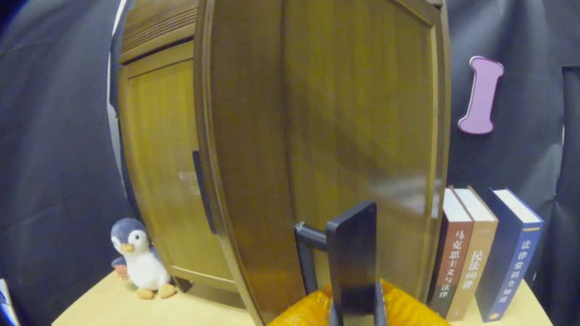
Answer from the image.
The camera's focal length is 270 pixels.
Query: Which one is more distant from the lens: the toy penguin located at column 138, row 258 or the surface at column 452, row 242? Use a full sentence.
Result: Comparing how far the toy penguin located at column 138, row 258 and the surface at column 452, row 242 are from the camera, the farther is the toy penguin located at column 138, row 258.
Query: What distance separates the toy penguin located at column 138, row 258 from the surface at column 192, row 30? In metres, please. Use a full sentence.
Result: The real-world distance between the toy penguin located at column 138, row 258 and the surface at column 192, row 30 is approximately 0.572 metres.
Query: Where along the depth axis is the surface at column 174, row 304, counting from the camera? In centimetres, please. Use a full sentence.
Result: In camera coordinates, the surface at column 174, row 304 has a depth of 53.9 centimetres.
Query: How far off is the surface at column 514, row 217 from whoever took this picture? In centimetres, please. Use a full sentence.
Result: The estimated depth of the surface at column 514, row 217 from the camera is 30.4 centimetres.
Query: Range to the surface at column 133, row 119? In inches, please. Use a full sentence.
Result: The camera is separated from the surface at column 133, row 119 by 17.4 inches.
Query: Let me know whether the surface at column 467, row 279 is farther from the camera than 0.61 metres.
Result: nope
